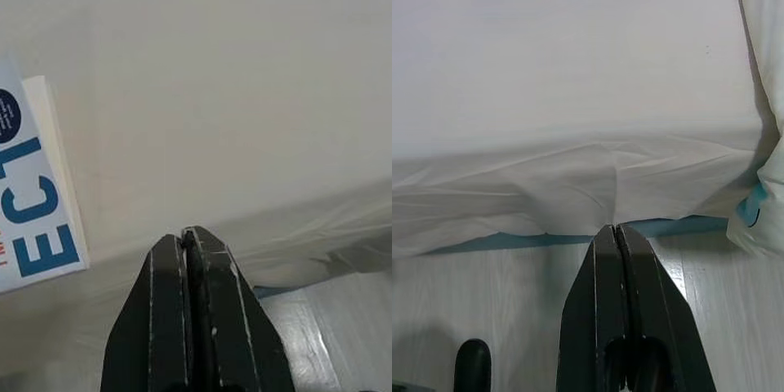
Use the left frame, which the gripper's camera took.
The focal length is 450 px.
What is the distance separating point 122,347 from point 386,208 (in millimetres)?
320

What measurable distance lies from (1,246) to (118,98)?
0.143 m

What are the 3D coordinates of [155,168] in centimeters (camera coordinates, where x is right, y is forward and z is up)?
(-3.0, 33.1, 2.1)

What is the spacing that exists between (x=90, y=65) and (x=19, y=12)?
0.087 metres

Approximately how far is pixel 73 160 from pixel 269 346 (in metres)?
0.279

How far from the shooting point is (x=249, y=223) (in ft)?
1.087

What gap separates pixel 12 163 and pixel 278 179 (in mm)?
188

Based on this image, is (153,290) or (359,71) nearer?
(153,290)

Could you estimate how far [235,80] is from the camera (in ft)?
1.186

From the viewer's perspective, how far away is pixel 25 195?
0.293m

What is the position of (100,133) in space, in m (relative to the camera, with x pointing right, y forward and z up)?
(-0.071, 0.337, 0.047)

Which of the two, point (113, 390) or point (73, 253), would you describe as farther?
point (73, 253)

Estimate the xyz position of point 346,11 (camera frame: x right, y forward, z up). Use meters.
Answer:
(0.126, 0.392, 0.155)

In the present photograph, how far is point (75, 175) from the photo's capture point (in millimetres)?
324

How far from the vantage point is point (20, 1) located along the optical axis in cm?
38.3

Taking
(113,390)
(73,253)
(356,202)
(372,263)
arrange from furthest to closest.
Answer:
(372,263), (356,202), (73,253), (113,390)

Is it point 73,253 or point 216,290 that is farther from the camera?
point 73,253

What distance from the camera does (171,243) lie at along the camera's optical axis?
0.098 metres

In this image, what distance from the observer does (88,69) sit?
35.8 cm

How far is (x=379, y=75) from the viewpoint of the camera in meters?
0.371

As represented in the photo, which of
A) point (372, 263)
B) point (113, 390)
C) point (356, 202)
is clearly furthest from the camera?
point (372, 263)

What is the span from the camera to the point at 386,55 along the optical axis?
37.8 cm

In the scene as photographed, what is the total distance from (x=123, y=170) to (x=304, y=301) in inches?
19.68
